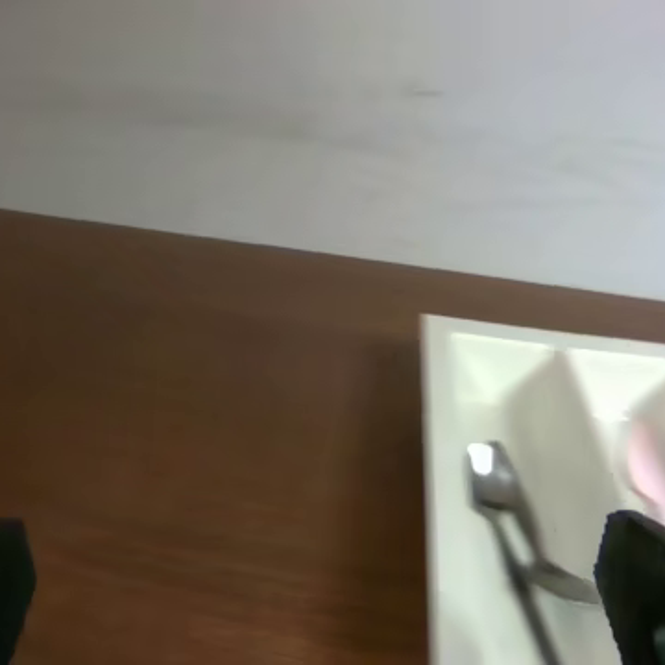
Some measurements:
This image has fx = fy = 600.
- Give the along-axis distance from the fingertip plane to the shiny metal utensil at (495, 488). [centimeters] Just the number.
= 19.2
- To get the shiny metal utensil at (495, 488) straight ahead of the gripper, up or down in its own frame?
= down
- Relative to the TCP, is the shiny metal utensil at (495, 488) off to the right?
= yes
